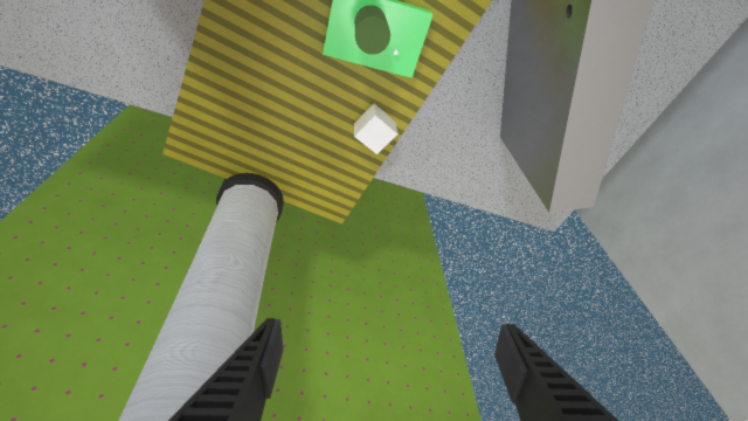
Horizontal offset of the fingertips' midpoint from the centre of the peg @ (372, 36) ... 2.4 centimetres
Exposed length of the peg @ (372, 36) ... 5.1 centimetres
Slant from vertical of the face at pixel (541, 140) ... 0°
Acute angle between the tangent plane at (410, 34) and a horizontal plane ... 0°
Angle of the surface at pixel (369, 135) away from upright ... 90°
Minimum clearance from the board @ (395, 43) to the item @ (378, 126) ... 4.5 centimetres
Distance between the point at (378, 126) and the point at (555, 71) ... 19.4 centimetres
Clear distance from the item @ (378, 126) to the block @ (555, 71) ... 13.6 centimetres
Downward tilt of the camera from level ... 51°
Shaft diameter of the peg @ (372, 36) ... 3.3 centimetres
